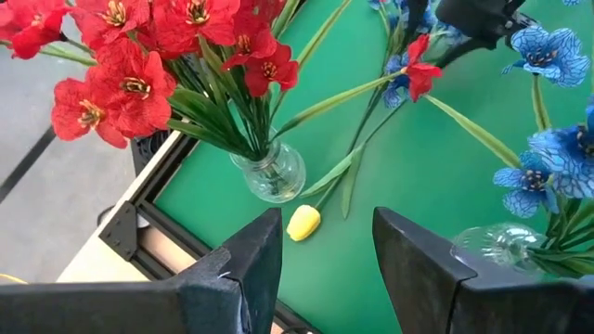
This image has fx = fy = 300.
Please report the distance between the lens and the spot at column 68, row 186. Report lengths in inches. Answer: 56.8in
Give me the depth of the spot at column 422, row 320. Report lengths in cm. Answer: 7.1cm
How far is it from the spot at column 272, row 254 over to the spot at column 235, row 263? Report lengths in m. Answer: 0.019m
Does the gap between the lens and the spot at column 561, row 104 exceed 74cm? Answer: no
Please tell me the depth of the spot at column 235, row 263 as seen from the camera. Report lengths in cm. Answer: 6.5cm
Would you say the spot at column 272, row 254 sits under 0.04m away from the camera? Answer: no
